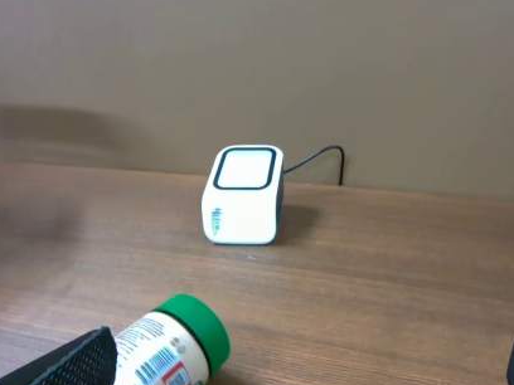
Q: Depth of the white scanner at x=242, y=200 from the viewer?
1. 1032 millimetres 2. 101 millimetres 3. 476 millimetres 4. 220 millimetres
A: 3. 476 millimetres
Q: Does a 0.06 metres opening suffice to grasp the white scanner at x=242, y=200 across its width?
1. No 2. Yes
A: 1. No
